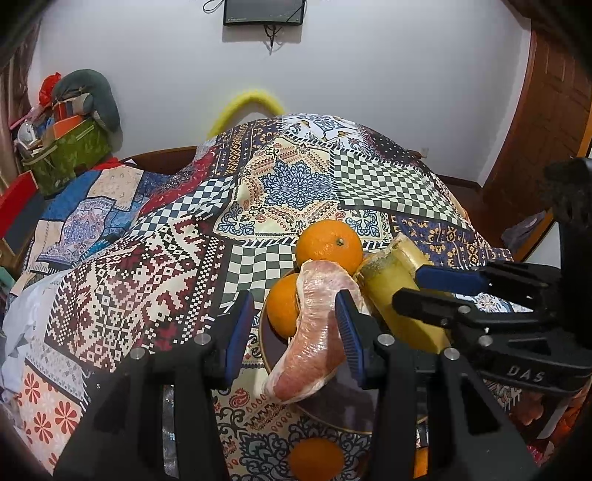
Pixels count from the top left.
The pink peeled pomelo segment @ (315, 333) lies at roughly 13.3 cm from the camera.
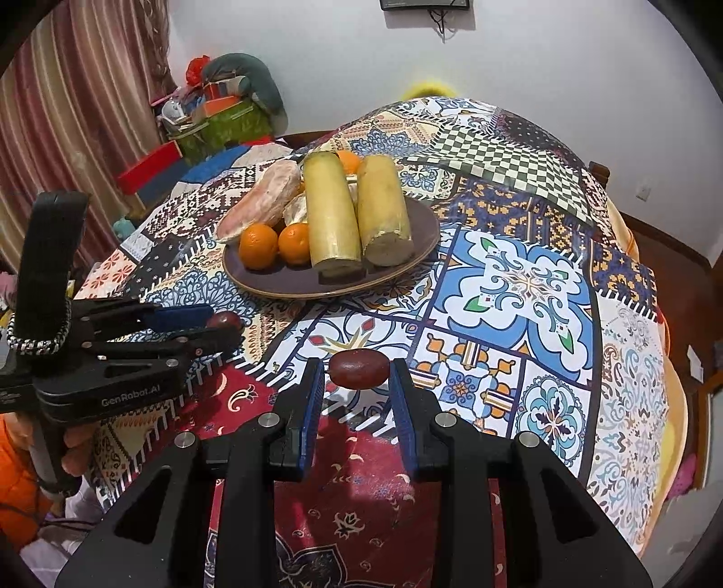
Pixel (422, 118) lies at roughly 43.0 cm from the camera.
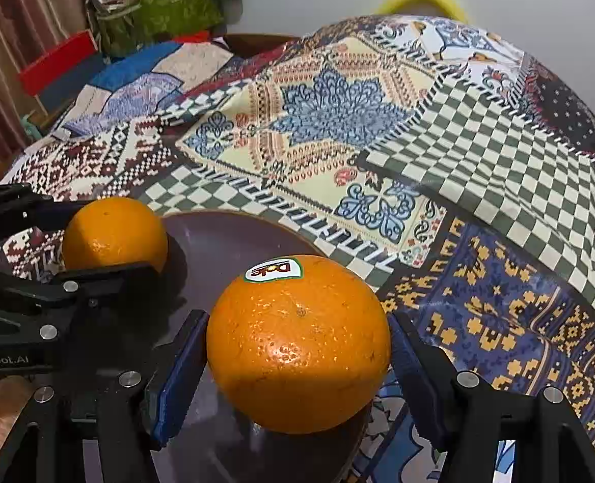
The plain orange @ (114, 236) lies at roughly 14.0 cm from the camera.
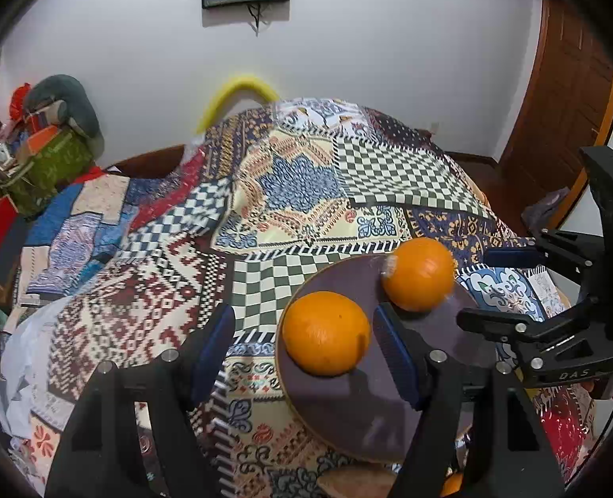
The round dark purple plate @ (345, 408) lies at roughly 14.8 cm from the camera.
